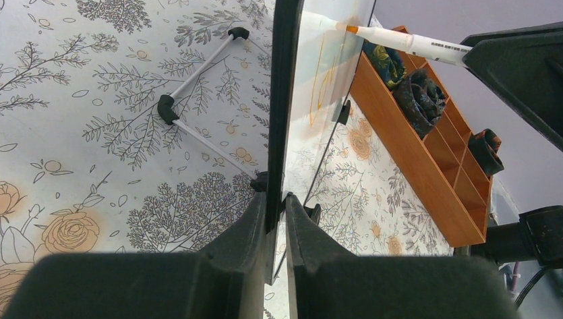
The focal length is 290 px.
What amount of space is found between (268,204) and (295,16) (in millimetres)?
71

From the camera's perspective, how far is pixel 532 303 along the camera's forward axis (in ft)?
1.851

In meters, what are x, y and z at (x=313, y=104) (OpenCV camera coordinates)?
(0.015, -0.026, 0.139)

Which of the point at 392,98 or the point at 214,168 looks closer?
the point at 214,168

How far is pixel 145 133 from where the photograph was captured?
221mm

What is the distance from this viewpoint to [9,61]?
0.607 ft

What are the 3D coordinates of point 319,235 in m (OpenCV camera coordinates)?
(0.012, 0.024, 0.090)

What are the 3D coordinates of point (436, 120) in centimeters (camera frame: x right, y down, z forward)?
(23.6, -5.9, 43.8)

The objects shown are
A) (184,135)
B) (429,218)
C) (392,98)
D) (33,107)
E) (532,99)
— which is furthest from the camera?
(429,218)

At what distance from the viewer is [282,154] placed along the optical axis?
0.099m

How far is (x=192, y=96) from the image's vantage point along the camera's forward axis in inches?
10.27

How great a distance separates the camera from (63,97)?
0.196 m

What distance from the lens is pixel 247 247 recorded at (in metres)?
0.079

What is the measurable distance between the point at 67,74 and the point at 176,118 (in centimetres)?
7.8

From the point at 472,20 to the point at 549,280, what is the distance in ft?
2.085

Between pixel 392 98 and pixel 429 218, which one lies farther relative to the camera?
pixel 429 218

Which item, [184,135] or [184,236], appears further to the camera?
[184,135]

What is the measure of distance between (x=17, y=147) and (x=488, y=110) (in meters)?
0.833

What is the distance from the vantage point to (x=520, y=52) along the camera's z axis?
0.467 ft

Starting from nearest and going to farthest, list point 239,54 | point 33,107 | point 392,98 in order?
point 33,107 → point 239,54 → point 392,98

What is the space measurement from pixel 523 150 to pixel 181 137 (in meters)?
0.802

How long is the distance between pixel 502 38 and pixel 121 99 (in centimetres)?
24.5

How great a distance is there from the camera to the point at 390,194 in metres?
0.400
